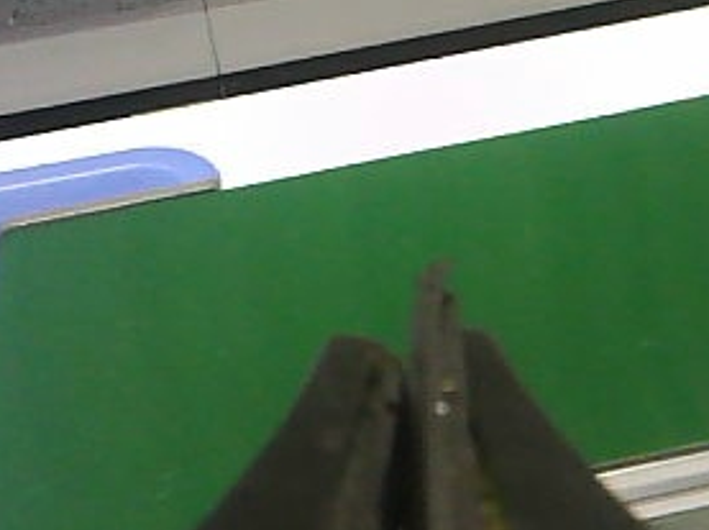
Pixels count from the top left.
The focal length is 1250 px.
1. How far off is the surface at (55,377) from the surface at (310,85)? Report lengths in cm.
Approx. 26.9 centimetres
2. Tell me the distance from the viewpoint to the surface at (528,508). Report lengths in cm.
Approx. 8.2 centimetres
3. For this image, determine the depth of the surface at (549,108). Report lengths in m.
Approx. 0.567 metres
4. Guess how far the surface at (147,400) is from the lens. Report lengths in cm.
Approx. 36.4 centimetres
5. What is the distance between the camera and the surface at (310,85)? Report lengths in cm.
Approx. 60.8 centimetres
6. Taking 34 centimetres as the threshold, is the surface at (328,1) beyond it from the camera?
Yes
